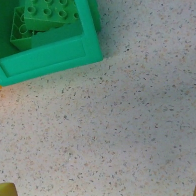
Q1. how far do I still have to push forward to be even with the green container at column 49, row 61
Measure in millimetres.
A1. Looks like 131 mm.

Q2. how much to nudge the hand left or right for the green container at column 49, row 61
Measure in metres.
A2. 0.054 m to the left, roughly.

